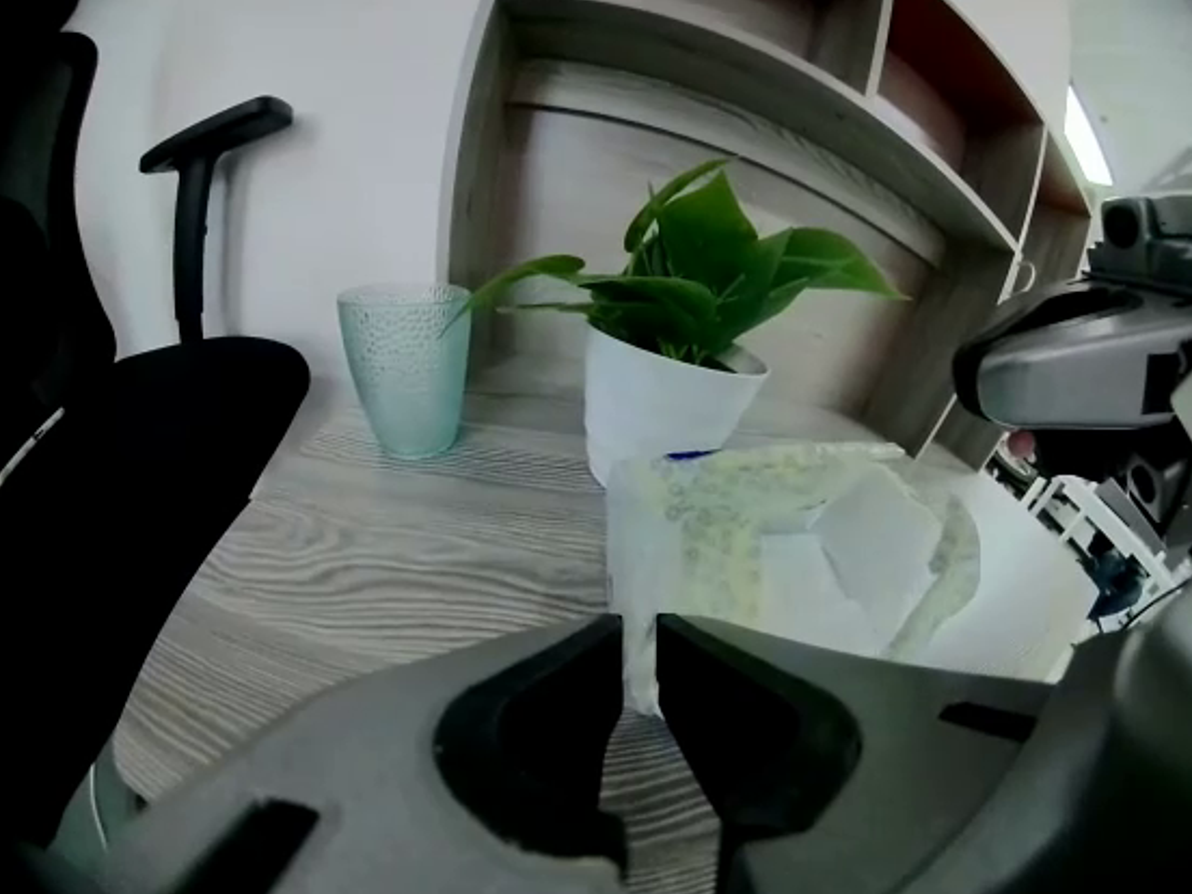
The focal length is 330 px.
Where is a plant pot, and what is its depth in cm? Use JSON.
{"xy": [651, 404], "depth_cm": 15.5}
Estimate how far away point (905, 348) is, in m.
0.419
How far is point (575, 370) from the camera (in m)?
0.372
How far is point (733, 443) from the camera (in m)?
0.313
